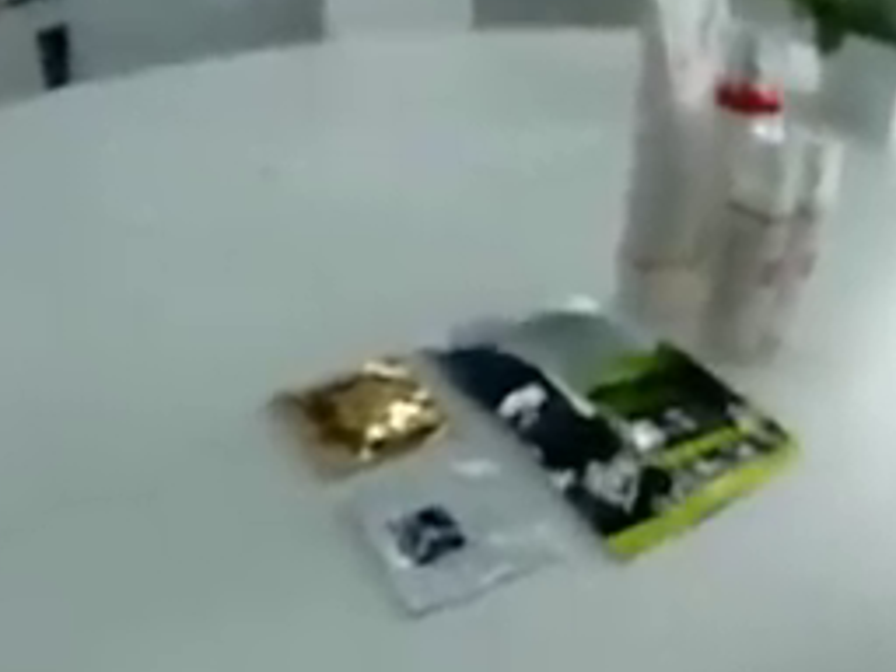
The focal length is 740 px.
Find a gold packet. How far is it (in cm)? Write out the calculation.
Pixel: (362, 414)
Endpoints: (298, 440), (429, 391)
Apparent size = sqrt((429 - 298)^2 + (440 - 391)^2) = 140 px
Real size ≈ 6.5 cm
Distance from the camera = focal length * real size / apparent size = 740 * 6.5 / 140 = 34.4 cm
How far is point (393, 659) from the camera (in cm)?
23.2
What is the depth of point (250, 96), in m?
0.799
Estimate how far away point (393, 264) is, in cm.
43.9
